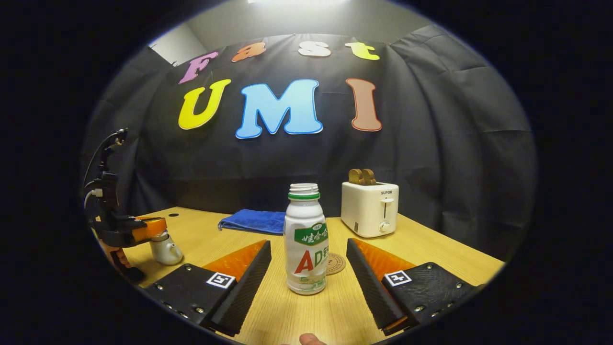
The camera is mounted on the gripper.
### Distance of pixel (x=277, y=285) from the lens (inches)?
7.8 in

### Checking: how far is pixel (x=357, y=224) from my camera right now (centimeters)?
39.8 cm

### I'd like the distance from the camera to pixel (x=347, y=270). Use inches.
9.6 in

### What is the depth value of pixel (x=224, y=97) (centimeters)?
56.4 cm

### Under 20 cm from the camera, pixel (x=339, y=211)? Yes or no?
No

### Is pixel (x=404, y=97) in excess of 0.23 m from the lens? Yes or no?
Yes

